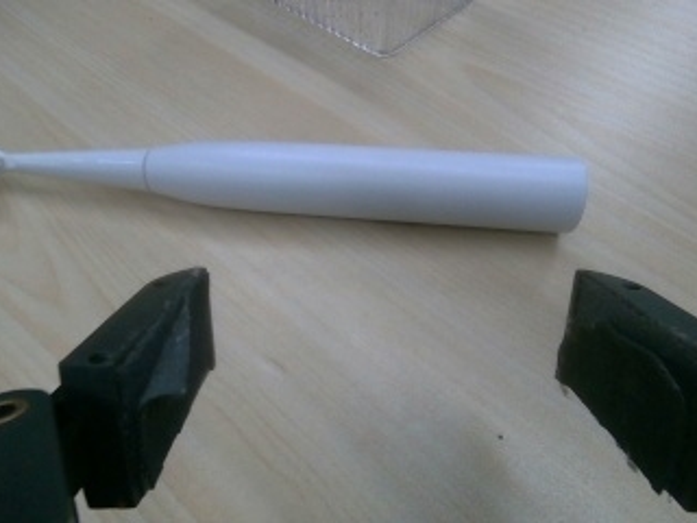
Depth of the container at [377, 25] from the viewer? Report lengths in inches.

8.4 inches

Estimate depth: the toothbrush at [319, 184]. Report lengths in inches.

6.4 inches

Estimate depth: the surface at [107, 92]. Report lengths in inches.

8.5 inches

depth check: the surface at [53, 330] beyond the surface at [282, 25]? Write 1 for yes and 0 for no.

0

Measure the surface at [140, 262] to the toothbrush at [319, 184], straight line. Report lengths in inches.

2.7 inches

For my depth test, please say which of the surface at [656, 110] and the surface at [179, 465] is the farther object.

the surface at [656, 110]

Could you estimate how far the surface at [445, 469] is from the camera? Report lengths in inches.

5.1 inches

